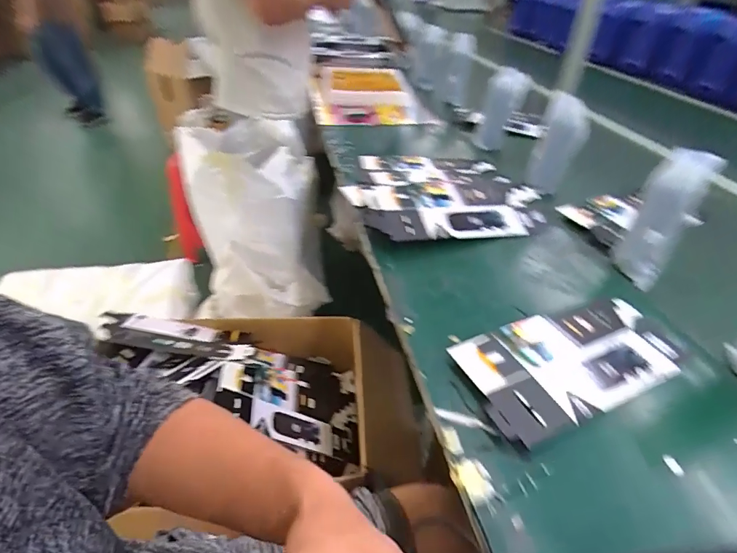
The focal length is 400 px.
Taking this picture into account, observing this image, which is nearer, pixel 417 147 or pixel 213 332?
pixel 213 332

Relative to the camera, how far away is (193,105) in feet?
8.292

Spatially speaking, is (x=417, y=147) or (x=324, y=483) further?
(x=417, y=147)

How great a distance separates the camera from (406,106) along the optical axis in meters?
1.513

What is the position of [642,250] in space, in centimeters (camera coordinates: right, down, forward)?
(46.3, -4.3, 68.5)

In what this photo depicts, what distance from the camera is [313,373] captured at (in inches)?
42.50

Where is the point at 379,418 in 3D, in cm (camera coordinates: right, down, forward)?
(3.2, 41.3, 115.7)

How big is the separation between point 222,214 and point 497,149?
919mm

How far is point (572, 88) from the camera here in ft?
5.334

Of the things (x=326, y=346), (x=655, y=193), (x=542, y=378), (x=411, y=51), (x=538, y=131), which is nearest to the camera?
(x=542, y=378)

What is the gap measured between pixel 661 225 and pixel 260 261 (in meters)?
1.102

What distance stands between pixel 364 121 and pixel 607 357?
105.2 centimetres

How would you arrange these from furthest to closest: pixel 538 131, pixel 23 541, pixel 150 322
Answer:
pixel 538 131
pixel 150 322
pixel 23 541

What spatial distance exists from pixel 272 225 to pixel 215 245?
0.267 metres

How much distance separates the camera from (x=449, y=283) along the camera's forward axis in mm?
670

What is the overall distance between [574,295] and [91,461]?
64.9cm

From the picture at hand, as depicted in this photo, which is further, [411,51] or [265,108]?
[411,51]

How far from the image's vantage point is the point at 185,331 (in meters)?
0.947

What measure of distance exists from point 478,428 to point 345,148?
2.775 feet

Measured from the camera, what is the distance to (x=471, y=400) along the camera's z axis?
462mm

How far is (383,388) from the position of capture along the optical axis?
112.9 centimetres

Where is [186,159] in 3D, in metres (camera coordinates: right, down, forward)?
(-0.558, -0.356, 1.255)

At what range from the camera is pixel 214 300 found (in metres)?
1.376
